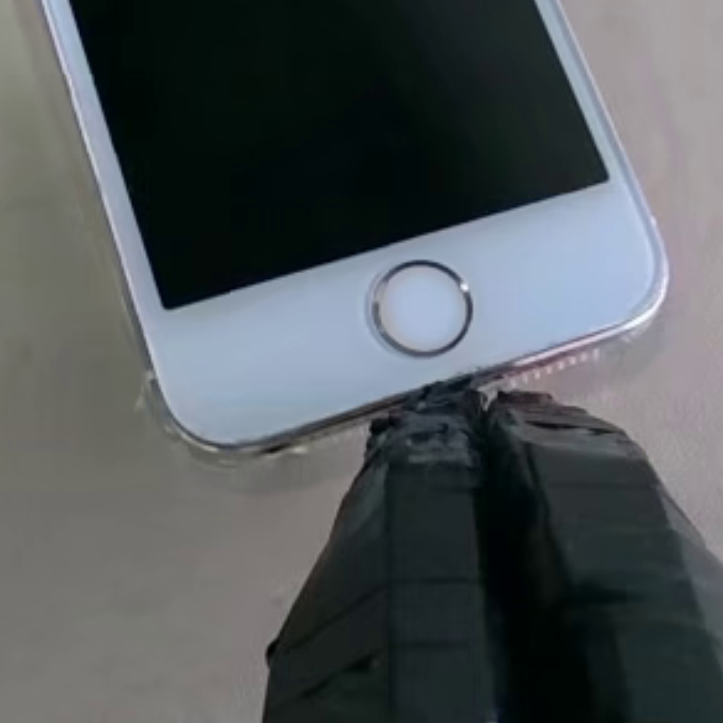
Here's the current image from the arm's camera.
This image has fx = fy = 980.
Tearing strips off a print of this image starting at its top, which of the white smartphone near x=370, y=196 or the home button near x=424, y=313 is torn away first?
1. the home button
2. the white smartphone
2.
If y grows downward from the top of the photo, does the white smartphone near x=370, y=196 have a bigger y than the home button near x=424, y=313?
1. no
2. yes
1.
